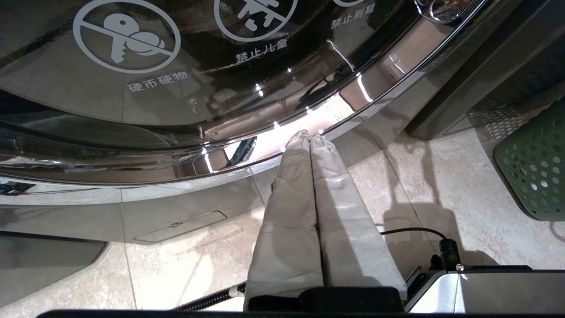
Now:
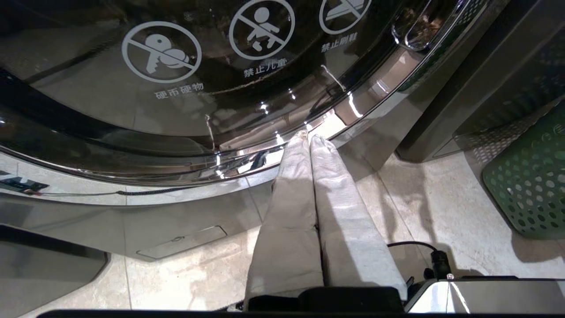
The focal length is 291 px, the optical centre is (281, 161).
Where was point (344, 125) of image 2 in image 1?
[352, 111]
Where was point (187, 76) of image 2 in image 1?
[165, 64]
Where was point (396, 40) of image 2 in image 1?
[419, 11]
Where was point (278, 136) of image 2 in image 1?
[275, 123]
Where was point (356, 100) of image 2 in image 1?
[367, 81]
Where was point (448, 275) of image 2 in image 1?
[458, 266]
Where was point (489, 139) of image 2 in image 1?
[504, 115]
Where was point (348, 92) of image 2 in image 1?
[358, 73]
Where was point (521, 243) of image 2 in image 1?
[531, 224]
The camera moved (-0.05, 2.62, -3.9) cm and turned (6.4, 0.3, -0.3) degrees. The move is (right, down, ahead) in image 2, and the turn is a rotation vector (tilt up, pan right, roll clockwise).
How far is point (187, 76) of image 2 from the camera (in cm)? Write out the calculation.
Match in image 1: (165, 64)
Lens distortion: small
Without the rotation = (165, 64) rotated by (-6.4, -0.3, 0.3) degrees = (167, 98)
Parallax in y = 98 - 76 = 22 px
Pixels from centre = 98 - 161 = -63 px
Depth = (focal length · move down - pixels from centre · move ahead) / parallax = (291 · 2.62 - (-63) · (-3.9)) / 22 = (762.42 - 245.7) / 22 = 516.72 / 22 = 23.5 cm
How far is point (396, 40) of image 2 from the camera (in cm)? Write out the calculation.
Match in image 1: (419, 11)
Lens distortion: small
Without the rotation = (419, 11) rotated by (-6.4, -0.3, 0.3) degrees = (411, 51)
Parallax in x = 411 - 396 = 15 px
Pixels from centre = 411 - 281 = 130 px
Depth = (focal length · move right - pixels from centre · move ahead) / parallax = (291 · (-0.05) - 130 · (-3.9)) / 15 = (-14.55 - (-507)) / 15 = 492.45 / 15 = 32.8 cm
